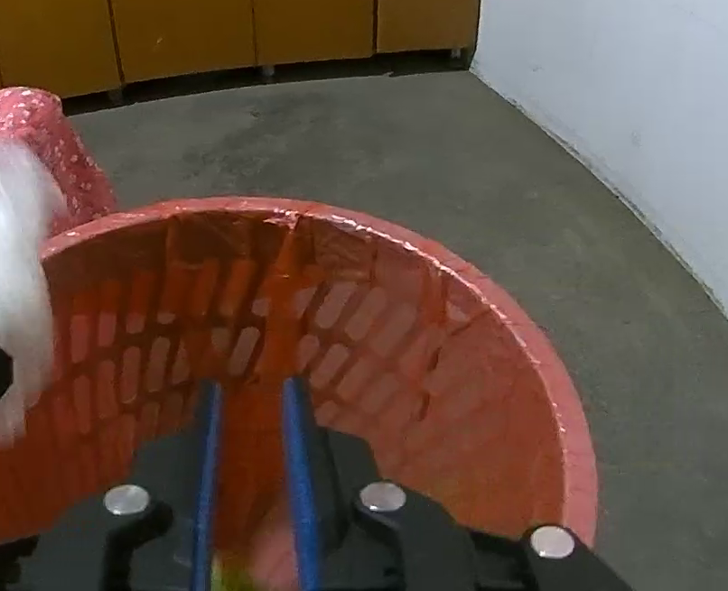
Q: Range to point x=485, y=152 (m)? Digits only.
A: 1.38
Q: From where this photo was taken, how far away is point x=618, y=251 (m)? Digits only.
A: 1.11
Q: What's the z-distance of point x=649, y=237 from the camera (m)? Digits only.
A: 1.15
Q: What's the range from the camera to point x=331, y=96 (m)? Digits only.
A: 1.58
Q: how far away is point x=618, y=251 from point x=135, y=124
Answer in m. Digits only.
A: 1.29
Q: what's the gap in depth from point x=708, y=138 to point x=135, y=124
Answer in m. Digits only.
A: 0.48
